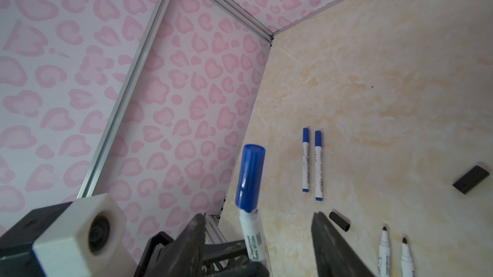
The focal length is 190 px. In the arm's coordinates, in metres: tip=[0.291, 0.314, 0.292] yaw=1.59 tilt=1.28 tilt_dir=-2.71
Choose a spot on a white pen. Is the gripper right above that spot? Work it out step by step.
White pen: at (384, 257)
Spot straight below the gripper: (434, 239)
Offset right in the image ~ -0.061 m
Offset up in the image ~ -0.018 m
Image right, in the arm's axes = (cos(yaw), sin(yaw)) = (cos(1.59), sin(1.59)) = (-0.019, 1.000)
Image up, in the arm's axes = (-sin(yaw), cos(yaw)) = (-1.000, -0.019)
Move = offset right * image right + offset up * image up = -0.061 * (-0.019, 1.000) + (-0.018) * (-1.000, -0.019) = (0.019, -0.061) m
Goal = tip + move = (0.291, 0.314) + (0.019, -0.061) = (0.310, 0.253) m
Length of the move = sqrt(0.019**2 + (-0.061)**2) = 0.064 m
Lined up (within 0.02 m)? 0.064 >= 0.02, so no
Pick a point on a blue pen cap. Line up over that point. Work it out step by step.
Blue pen cap: at (248, 186)
Spot straight below the gripper: (434, 239)
Offset right in the image ~ -0.004 m
Offset up in the image ~ 0.018 m
Image right, in the arm's axes = (cos(yaw), sin(yaw)) = (cos(1.59), sin(1.59)) = (-0.019, 1.000)
Image up, in the arm's axes = (-sin(yaw), cos(yaw)) = (-1.000, -0.019)
Move = offset right * image right + offset up * image up = -0.004 * (-0.019, 1.000) + 0.018 * (-1.000, -0.019) = (-0.018, -0.004) m
Goal = tip + move = (0.291, 0.314) + (-0.018, -0.004) = (0.273, 0.310) m
Length of the move = sqrt((-0.018)**2 + (-0.004)**2) = 0.018 m
Lined up before the move (within 0.02 m)? 0.018 < 0.02, so yes
